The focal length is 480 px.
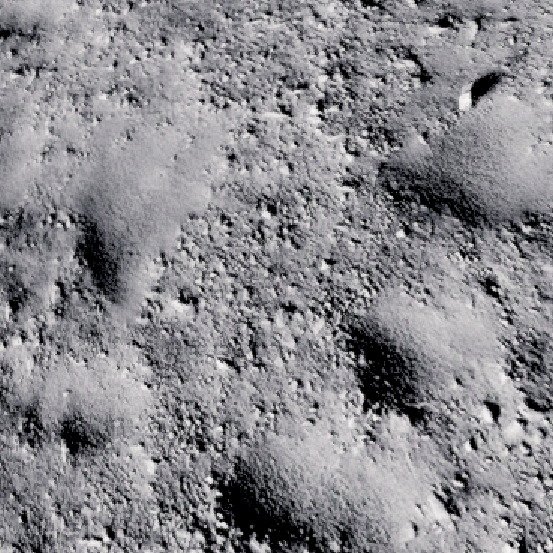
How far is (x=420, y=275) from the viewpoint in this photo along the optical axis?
2.78 m

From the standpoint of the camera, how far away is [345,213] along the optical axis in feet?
10.4

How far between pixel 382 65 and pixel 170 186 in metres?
1.81

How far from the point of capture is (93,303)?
3630 millimetres

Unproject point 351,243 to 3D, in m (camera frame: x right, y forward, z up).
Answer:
(0.49, 3.06, 0.19)

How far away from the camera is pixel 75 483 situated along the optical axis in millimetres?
2994

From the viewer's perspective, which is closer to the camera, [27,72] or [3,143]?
[3,143]

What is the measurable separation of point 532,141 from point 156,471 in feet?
9.94

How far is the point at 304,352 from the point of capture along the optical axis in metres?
2.83

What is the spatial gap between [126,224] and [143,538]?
2.26m

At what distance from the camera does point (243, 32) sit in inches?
174

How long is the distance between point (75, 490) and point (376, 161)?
2.86m

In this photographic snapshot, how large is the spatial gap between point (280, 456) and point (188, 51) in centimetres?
361

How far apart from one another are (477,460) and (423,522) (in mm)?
406

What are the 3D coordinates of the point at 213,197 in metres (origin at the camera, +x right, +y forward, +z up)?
(-0.43, 3.68, 0.55)

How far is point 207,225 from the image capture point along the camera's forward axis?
357 cm

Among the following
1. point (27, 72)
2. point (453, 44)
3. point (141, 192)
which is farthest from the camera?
point (27, 72)

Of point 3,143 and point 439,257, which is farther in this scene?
point 3,143

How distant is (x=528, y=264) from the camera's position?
2.57 m

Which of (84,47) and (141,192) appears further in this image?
(84,47)

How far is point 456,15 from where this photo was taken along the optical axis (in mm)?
3633

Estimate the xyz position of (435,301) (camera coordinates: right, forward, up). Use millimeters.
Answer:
(919, 2668, -156)

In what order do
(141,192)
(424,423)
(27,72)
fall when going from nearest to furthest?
(424,423), (141,192), (27,72)
